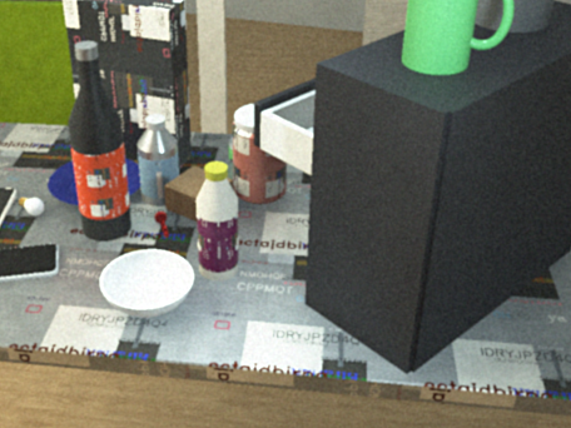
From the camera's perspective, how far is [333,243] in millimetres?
948

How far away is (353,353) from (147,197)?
0.446m

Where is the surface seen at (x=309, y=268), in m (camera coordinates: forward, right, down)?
(1.003, 0.031, 0.070)

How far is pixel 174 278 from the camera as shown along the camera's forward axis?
105.6 centimetres

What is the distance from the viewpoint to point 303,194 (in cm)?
126.8

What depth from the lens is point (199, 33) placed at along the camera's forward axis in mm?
2742

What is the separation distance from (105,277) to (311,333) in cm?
28.3

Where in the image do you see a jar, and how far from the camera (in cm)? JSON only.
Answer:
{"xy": [254, 164], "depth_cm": 119.2}

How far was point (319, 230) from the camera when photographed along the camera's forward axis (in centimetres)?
95.8

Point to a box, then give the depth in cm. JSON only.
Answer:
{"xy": [135, 59], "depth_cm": 122.5}

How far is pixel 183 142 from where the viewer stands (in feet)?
4.318

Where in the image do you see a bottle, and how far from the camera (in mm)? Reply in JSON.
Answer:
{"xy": [217, 225], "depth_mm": 1023}

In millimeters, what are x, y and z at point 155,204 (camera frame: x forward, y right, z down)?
(1226, -209, -15)

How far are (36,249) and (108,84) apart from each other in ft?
1.062

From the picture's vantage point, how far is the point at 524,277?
3.521ft

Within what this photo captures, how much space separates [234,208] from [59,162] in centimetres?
46.5

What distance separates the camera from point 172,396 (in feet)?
6.652
